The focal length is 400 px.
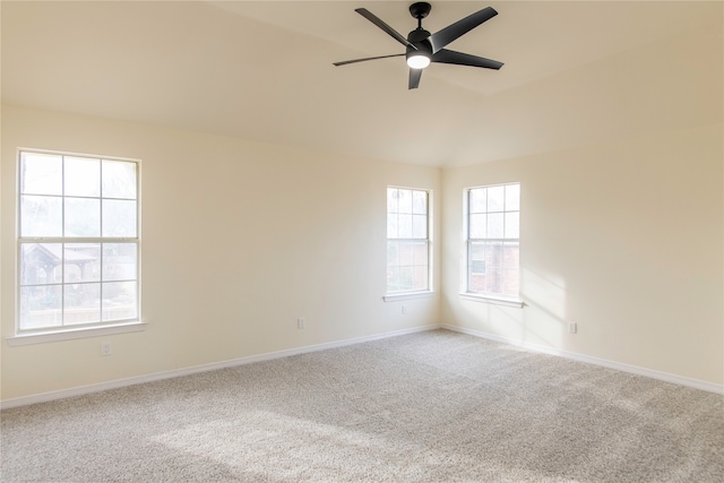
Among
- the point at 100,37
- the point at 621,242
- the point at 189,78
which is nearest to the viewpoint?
the point at 100,37

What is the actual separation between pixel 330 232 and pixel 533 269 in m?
2.55

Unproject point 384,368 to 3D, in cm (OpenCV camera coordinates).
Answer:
(23, 133, 417)

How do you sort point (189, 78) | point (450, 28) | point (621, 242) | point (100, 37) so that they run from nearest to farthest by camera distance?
point (450, 28) < point (100, 37) < point (189, 78) < point (621, 242)

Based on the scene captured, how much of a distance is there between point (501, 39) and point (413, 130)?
1.73m

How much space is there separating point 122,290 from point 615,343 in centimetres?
499

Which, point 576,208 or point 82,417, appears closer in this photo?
point 82,417

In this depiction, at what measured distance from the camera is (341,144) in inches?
190

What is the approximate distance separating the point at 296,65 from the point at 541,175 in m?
3.13

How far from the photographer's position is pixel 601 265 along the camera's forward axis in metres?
4.31

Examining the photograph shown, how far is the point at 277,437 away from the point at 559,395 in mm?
2413

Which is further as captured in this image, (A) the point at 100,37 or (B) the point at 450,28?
(A) the point at 100,37

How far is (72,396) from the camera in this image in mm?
3396

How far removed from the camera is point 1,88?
3.05 metres

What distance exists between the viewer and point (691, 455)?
252 centimetres

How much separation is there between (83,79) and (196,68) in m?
0.87

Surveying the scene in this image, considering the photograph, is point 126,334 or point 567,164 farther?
point 567,164

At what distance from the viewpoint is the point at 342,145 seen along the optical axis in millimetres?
4852

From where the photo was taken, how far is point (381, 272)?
539 cm

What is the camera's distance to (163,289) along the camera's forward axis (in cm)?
385

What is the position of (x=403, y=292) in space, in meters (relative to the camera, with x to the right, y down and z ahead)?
(0.59, 0.73, 5.68)

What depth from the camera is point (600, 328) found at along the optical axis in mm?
4316

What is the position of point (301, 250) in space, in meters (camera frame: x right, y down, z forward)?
(-0.71, 0.11, 4.70)
